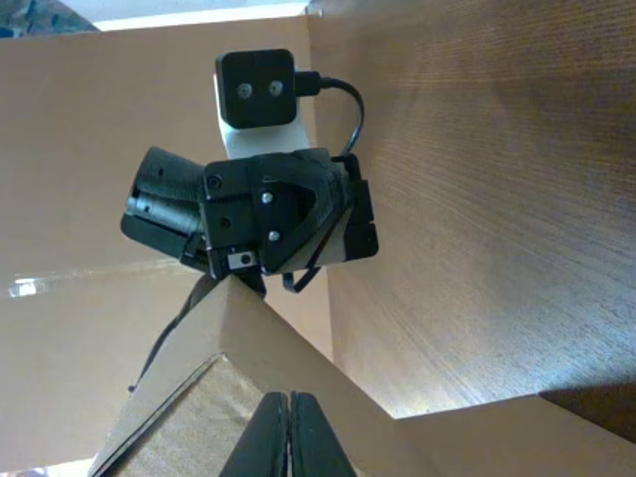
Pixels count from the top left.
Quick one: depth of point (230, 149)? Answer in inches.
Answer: 11.1 in
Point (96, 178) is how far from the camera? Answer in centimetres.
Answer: 80.4 cm
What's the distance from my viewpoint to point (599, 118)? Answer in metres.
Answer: 0.234 m
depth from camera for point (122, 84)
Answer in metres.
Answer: 0.773 m
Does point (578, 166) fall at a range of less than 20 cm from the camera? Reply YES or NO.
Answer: NO
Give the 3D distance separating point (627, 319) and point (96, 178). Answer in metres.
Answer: 0.788 m
